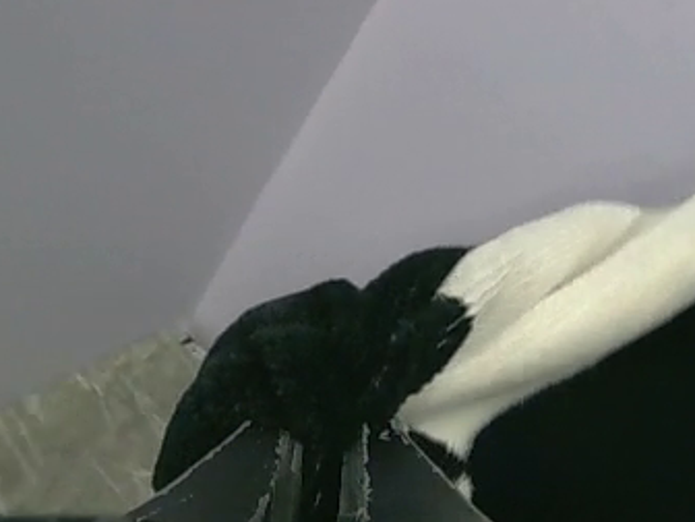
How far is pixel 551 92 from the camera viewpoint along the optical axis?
857mm

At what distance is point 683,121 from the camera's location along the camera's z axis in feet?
2.647

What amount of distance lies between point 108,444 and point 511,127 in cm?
55.8

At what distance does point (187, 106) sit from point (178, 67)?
0.195 feet

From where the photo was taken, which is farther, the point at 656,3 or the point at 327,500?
the point at 656,3

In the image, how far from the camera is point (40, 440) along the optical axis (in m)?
0.837

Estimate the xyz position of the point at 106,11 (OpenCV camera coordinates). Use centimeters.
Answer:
(-16.6, -17.2, 56.8)

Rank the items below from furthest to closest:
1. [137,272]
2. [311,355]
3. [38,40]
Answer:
[137,272], [38,40], [311,355]

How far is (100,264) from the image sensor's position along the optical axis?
806 mm

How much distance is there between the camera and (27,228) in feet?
2.172

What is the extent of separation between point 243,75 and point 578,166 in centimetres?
36.3

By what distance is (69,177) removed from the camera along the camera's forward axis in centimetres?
66.3

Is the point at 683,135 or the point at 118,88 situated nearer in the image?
the point at 118,88

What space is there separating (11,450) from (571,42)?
703 mm

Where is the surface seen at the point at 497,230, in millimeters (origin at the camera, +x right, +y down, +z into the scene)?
(172, -34, 924)

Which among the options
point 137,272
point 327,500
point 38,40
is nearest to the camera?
point 327,500

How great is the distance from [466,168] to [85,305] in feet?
1.439

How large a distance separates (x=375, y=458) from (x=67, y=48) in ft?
1.738

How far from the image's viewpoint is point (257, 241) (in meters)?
1.063

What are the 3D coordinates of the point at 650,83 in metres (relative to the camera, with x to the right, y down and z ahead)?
(0.306, -0.178, 0.813)

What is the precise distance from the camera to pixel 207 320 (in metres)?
1.126

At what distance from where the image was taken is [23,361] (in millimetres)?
807

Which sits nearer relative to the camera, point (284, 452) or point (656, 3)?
point (284, 452)
